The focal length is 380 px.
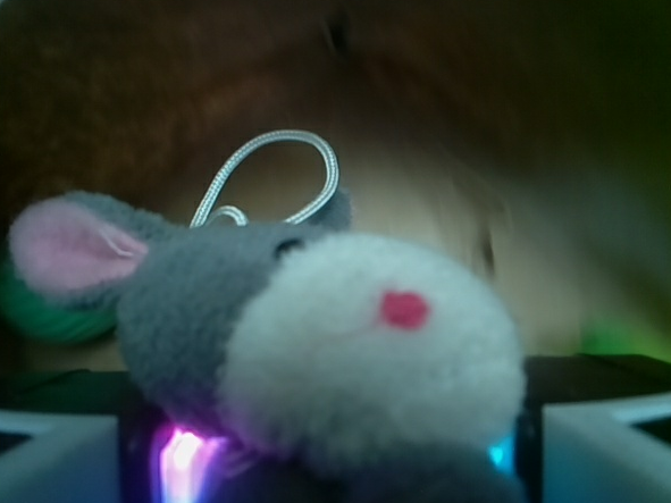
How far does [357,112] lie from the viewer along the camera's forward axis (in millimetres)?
127

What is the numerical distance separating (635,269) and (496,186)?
0.163ft

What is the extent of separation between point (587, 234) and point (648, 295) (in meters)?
0.027

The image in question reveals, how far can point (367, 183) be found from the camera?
4.86 inches

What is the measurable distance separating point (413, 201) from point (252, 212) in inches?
2.06

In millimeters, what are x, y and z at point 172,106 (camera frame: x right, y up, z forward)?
(-53, 48, 118)

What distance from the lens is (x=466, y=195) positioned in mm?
121

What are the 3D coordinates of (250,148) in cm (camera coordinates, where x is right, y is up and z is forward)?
(-2.8, 3.5, 12.5)

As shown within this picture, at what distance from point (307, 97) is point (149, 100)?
0.051 m

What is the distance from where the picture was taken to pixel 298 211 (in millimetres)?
122

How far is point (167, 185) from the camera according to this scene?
0.124 meters

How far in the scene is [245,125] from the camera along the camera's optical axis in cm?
12.7

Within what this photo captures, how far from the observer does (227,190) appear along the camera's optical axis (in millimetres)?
124

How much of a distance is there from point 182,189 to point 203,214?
12mm

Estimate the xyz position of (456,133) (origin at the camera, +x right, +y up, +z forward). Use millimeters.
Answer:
(40, 39, 124)

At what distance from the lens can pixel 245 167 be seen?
0.412ft

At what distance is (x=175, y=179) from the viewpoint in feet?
0.409

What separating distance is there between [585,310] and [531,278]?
1.9 cm
